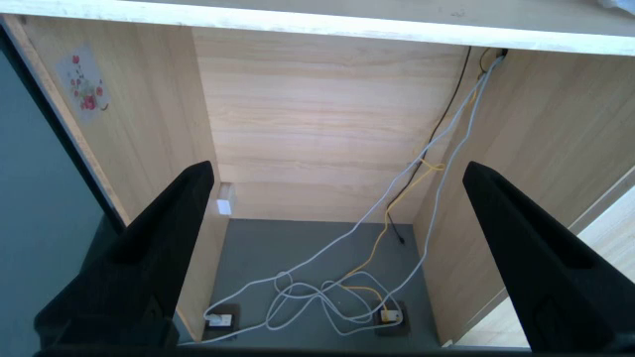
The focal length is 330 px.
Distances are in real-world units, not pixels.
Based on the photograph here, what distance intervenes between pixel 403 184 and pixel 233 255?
688 mm

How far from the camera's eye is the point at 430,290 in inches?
47.52

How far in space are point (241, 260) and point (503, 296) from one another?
33.82 inches

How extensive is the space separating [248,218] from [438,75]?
873 mm

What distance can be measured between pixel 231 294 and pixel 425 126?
863 mm

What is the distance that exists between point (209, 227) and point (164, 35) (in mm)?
606

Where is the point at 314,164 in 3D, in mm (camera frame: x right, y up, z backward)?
(-23, 89, -1150)

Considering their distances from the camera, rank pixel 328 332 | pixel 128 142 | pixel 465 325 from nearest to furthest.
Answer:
pixel 128 142 < pixel 465 325 < pixel 328 332

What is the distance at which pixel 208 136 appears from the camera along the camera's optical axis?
3.298 ft

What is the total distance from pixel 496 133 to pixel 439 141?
0.24m

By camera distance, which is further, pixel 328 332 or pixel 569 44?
pixel 328 332

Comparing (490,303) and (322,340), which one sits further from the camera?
(322,340)

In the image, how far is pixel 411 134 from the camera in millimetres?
1065

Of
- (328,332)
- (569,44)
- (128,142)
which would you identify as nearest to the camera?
(569,44)

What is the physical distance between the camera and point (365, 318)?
45.21 inches

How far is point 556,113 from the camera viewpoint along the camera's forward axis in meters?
0.67

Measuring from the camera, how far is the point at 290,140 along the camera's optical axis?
3.507ft

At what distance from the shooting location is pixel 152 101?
63.0 centimetres

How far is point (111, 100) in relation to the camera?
1.648ft

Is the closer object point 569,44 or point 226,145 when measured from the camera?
point 569,44

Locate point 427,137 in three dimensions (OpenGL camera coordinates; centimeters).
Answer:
(34.3, 17.1, -107.6)

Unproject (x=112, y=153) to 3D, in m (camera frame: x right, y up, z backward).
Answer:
(-0.329, 0.059, -0.521)

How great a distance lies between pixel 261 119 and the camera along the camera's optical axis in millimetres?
1007
